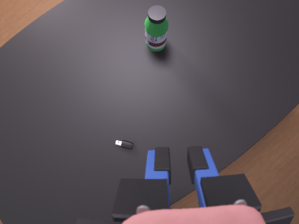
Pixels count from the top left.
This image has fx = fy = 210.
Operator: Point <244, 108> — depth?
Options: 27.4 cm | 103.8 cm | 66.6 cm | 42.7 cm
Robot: 42.7 cm
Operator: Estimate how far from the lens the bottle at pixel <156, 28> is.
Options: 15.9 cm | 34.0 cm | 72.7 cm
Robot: 34.0 cm
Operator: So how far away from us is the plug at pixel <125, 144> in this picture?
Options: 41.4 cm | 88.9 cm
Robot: 41.4 cm
